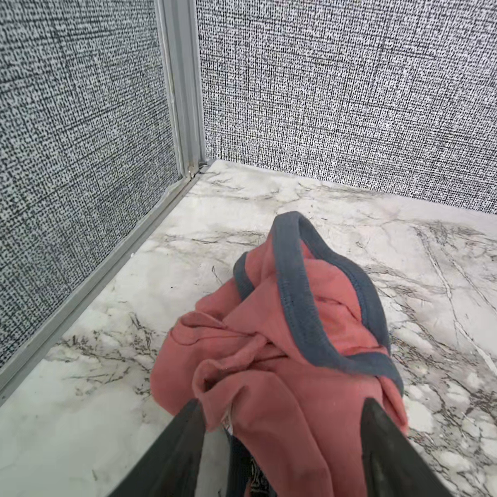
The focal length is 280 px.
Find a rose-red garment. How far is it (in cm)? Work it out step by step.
Location: (277, 353)
Edge pixels: (244, 444), (369, 279)
Size in pixels = √((369 − 244)² + (444 − 279)²) = 207 px
Real size ≈ 11.0 cm
Distance = focal length × real size ÷ size in pixels = 280 × 11.0 ÷ 207 = 14.9 cm
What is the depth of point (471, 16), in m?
0.355
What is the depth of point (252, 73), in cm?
43.4
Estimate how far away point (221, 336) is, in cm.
15.8
